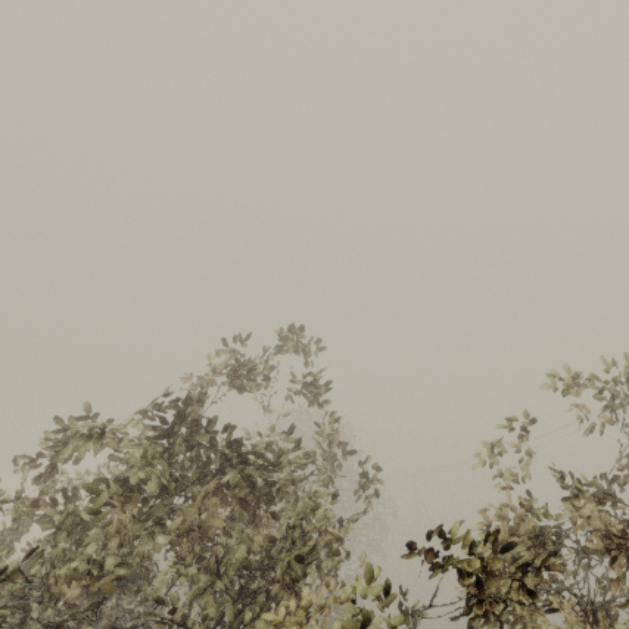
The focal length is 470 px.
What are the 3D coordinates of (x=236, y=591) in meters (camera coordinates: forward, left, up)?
(5.46, 0.80, -3.06)

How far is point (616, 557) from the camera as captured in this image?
2.99 metres

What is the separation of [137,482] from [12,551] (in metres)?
2.05

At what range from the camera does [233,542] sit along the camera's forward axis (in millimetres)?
7109

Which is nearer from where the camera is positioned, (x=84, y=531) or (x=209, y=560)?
(x=209, y=560)

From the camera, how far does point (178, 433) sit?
17.3 feet

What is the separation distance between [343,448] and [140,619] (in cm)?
331

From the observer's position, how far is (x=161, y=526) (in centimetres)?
498

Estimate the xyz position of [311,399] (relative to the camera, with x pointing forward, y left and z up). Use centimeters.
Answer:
(628, -1, -115)

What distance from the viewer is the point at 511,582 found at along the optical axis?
2.11 m

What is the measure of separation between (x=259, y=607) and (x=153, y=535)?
1268 mm

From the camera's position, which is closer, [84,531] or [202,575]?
[202,575]

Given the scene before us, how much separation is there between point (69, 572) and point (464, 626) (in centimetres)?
2950

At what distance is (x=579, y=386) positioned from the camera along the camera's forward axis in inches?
153

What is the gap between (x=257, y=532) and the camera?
5244 mm

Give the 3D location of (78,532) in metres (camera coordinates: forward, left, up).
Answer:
(5.82, 2.60, -2.48)

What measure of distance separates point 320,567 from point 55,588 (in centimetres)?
267

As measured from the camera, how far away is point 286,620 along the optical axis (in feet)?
15.4

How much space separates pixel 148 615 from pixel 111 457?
203cm
